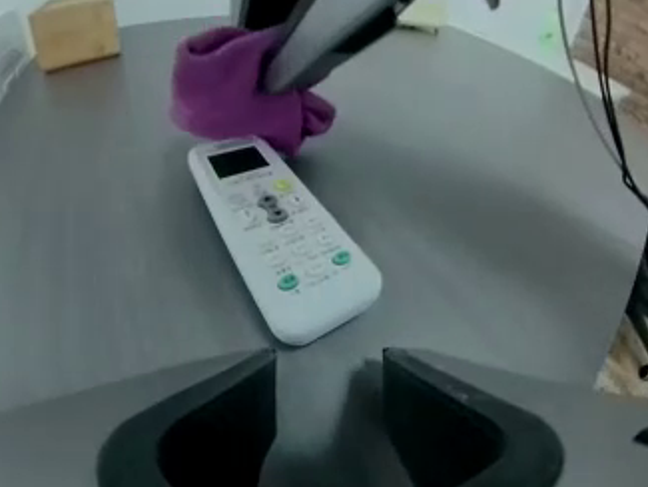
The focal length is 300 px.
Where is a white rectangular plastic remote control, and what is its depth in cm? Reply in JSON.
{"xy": [310, 280], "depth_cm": 11.1}
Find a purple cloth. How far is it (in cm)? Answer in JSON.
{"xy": [218, 100], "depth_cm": 14.0}
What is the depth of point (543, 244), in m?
0.169
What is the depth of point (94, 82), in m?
0.281
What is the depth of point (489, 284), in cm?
14.2
